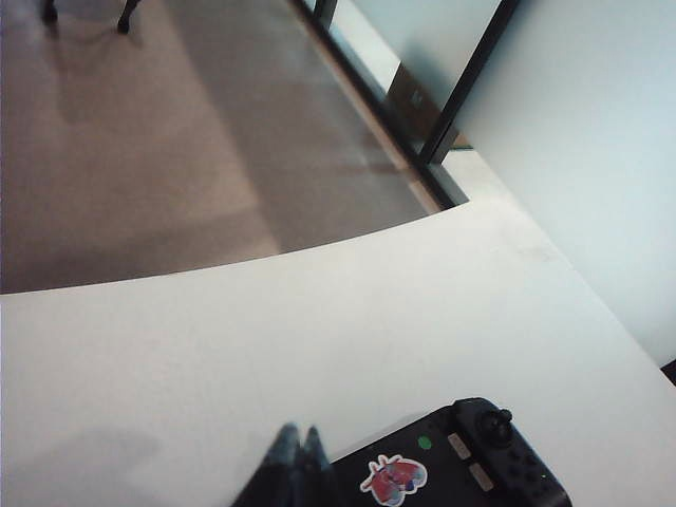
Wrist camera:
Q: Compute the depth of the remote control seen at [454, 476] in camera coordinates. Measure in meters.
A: 0.357 m
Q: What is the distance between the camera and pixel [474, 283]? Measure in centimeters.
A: 54.2 cm
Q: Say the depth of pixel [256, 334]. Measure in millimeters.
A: 414 mm
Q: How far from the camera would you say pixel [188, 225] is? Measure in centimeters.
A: 137.3 cm
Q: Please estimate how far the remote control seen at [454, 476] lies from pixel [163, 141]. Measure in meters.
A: 1.455 m
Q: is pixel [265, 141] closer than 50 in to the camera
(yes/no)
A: No
